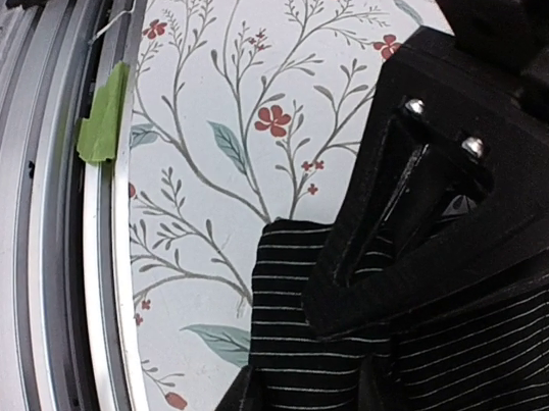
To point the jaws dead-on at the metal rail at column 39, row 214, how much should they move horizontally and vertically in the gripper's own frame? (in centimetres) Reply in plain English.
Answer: Aligning the claw with the metal rail at column 39, row 214 in the gripper's frame takes 12.3 cm left and 2.7 cm up.
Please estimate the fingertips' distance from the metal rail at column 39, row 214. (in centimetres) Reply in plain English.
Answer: The gap between the jaw tips and the metal rail at column 39, row 214 is about 13.6 cm.
